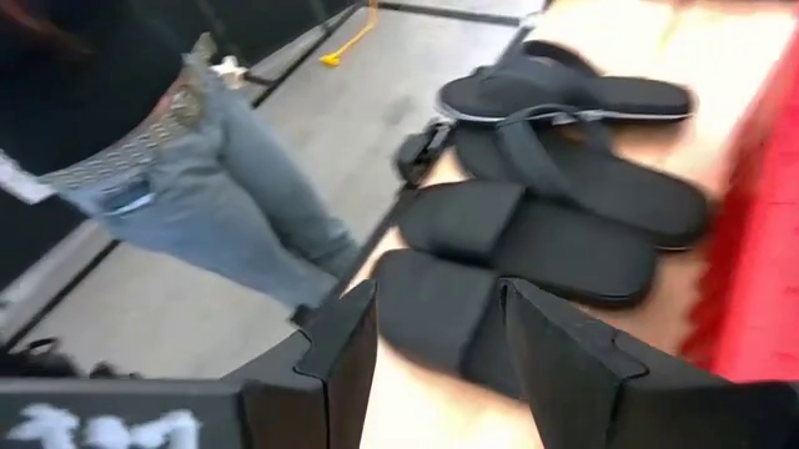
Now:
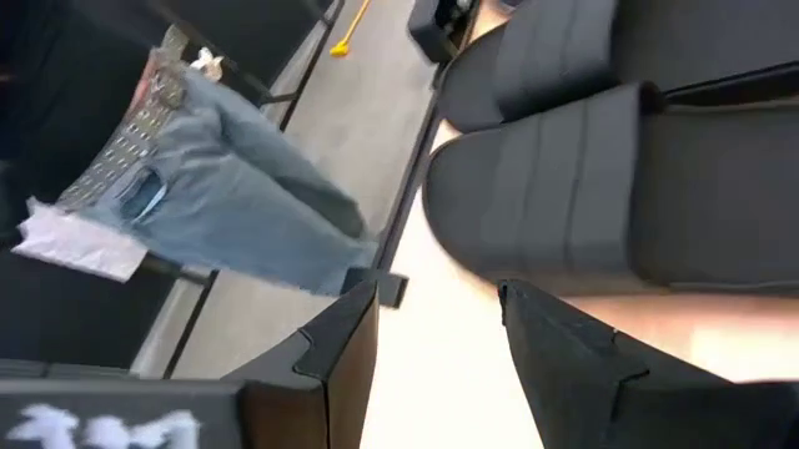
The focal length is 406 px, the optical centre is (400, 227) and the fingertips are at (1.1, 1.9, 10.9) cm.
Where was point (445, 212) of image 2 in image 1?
[382, 298]
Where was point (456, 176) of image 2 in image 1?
[394, 276]
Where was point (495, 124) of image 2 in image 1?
[426, 249]
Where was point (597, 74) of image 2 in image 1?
[484, 256]
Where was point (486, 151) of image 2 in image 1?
[416, 269]
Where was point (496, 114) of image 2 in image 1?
[429, 245]
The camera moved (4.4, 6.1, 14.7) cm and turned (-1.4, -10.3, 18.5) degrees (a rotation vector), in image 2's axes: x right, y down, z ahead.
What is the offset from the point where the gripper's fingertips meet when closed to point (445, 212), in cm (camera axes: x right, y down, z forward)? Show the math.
Match in image 1: (382, 298)
Lens distortion: small
With the camera's turn undone = (382, 298) rotated by (1.4, 10.3, -18.5) degrees = (476, 279)
Shift in y = 279 - 212 = 67 px
Pixels from centre = 279 - 227 = 52 px
Depth = (focal length · move down - pixels from centre · move ahead) / shift = (406 · 6.1 - 52 · 14.7) / 67 = (2476.6 - 764.4) / 67 = 1712.2 / 67 = 25.6 cm
Right of the camera = (x - centre x) · depth / focal length = (445 - 400) · 25.6 / 406 = 2.8 cm
Down from the camera = (y - centre y) · depth / focal length = (212 - 227) · 25.6 / 406 = -0.9 cm
Offset = (right, down, depth) - fingertips = (2.8, -0.9, 25.6) - (1.1, 1.9, 10.9) = (1.7, -2.8, 14.7) cm
If I closed now, would that point be between the fingertips? no
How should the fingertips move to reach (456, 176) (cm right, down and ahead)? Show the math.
Match in image 1: (394, 276)
Lens distortion: small
With the camera's turn undone = (394, 276) rotated by (1.4, 10.3, -18.5) degrees = (481, 254)
Shift in y = 254 - 176 = 78 px
Pixels from centre = 254 - 227 = 27 px
Depth = (focal length · move down - pixels from centre · move ahead) / shift = (406 · 6.1 - 27 · 14.7) / 78 = (2476.6 - 396.9) / 78 = 2079.7 / 78 = 26.7 cm
Right of the camera = (x - centre x) · depth / focal length = (456 - 400) · 26.7 / 406 = 3.7 cm
Down from the camera = (y - centre y) · depth / focal length = (176 - 227) · 26.7 / 406 = -3.4 cm
Offset = (right, down, depth) - fingertips = (3.7, -3.4, 26.7) - (1.1, 1.9, 10.9) = (2.6, -5.3, 15.8) cm
If I closed now, would that point be between the fingertips? no
